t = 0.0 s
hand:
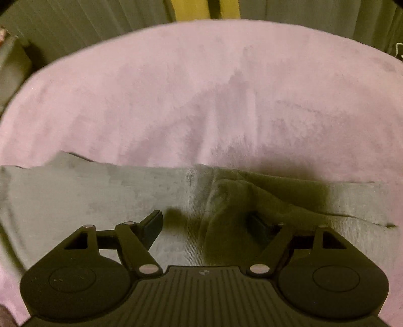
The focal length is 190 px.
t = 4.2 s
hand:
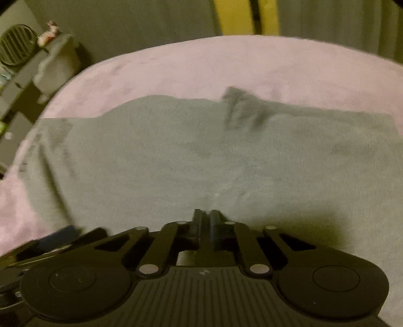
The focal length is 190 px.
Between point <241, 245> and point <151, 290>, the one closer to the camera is point <151, 290>.
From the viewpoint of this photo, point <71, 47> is 101 cm away.
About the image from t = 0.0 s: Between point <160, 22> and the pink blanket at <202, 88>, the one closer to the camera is the pink blanket at <202, 88>.
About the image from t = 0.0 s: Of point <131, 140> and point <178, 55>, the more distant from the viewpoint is point <178, 55>.
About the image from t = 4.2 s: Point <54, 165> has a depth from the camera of 25 cm.
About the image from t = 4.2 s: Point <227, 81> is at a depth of 27 cm.
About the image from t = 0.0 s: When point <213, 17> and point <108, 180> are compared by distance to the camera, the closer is point <108, 180>.
